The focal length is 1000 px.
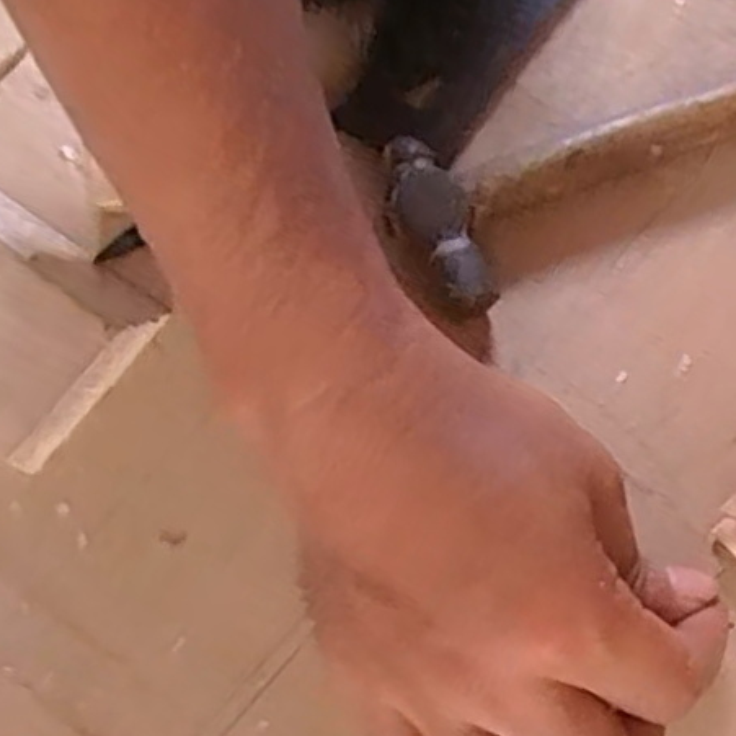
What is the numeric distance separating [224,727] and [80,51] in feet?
0.634

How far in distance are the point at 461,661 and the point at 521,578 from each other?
2.8 cm

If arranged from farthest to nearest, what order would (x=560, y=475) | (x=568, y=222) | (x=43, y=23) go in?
(x=568, y=222) → (x=43, y=23) → (x=560, y=475)

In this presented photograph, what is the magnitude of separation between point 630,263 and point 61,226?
198mm

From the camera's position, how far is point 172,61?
0.849ft

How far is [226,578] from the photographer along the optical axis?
324mm

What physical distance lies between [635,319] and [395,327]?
112 mm

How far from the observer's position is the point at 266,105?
0.854 feet

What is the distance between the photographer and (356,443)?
25.3 cm

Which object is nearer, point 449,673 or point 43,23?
point 449,673

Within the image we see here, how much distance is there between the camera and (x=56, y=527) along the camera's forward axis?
1.111ft

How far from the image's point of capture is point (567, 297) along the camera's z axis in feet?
1.107

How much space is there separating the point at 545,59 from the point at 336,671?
230 millimetres

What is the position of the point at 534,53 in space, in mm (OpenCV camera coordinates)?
(62, -113, 371)

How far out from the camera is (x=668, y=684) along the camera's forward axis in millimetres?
242

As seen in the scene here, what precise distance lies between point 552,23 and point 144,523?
22.7 centimetres

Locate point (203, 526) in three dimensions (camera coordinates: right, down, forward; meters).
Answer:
(-0.051, 0.052, 0.330)

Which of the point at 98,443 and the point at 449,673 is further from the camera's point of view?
the point at 98,443

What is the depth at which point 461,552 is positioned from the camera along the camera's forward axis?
0.785ft

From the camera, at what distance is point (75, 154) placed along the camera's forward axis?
1.263 feet

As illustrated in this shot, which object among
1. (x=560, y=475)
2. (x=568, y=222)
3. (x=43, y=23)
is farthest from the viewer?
(x=568, y=222)

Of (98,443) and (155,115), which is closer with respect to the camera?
(155,115)

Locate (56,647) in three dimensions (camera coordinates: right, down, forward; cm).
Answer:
(-9.6, 8.9, 32.6)
